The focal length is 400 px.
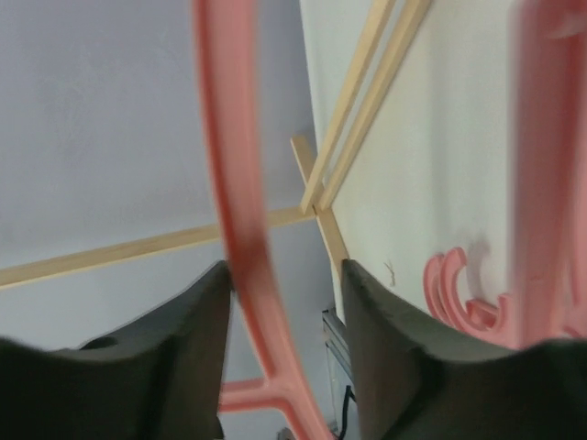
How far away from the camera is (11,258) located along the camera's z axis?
598 millimetres

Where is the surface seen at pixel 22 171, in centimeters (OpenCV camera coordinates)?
(-39.6, -7.0, 57.2)

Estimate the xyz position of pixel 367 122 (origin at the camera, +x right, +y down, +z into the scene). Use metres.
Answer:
(0.077, -0.102, 0.414)

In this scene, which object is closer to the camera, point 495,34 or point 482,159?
point 495,34

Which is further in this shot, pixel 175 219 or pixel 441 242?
pixel 175 219

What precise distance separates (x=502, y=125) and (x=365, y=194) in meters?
0.23

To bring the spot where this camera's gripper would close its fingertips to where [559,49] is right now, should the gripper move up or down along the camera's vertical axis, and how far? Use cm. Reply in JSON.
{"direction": "up", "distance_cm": 10.4}

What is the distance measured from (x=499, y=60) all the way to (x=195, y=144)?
0.48 m

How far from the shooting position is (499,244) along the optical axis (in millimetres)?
279

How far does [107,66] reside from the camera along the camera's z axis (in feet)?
1.86

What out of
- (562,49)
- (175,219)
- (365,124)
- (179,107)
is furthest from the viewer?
(175,219)

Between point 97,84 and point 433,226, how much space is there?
504 millimetres

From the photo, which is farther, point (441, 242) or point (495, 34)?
point (441, 242)

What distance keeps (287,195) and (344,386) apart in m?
0.37

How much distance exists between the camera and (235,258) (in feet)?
0.46

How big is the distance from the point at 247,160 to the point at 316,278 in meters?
0.64

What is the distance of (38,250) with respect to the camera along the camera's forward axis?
23.87 inches

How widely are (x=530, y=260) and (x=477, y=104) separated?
11.0 cm

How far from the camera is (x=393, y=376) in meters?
0.07

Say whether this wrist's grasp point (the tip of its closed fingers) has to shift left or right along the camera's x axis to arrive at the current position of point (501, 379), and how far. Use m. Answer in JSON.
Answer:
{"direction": "right", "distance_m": 0.025}

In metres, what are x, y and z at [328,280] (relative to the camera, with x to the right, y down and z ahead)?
(0.068, 0.116, 0.768)

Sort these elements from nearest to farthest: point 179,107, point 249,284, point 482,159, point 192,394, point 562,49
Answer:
point 192,394, point 249,284, point 562,49, point 482,159, point 179,107

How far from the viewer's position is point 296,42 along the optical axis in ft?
2.08

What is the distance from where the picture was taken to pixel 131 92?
23.06 inches

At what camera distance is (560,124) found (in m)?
0.21

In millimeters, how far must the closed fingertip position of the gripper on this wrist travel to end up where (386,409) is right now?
75

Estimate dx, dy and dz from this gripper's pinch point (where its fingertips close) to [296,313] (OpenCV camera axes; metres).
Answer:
(0.009, 0.166, 0.622)
